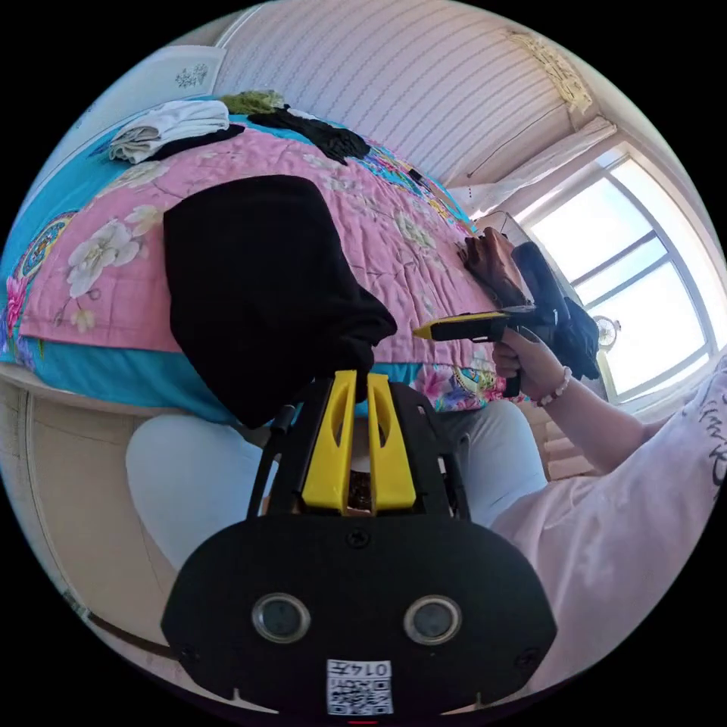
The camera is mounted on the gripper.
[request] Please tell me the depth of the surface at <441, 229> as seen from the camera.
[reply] 77.4 centimeters
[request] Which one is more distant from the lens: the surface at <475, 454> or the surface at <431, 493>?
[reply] the surface at <475, 454>
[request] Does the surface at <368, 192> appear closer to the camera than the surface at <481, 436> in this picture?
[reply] no
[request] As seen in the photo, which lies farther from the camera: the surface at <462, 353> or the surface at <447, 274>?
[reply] the surface at <447, 274>
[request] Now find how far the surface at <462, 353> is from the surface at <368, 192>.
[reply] 57.9 centimeters
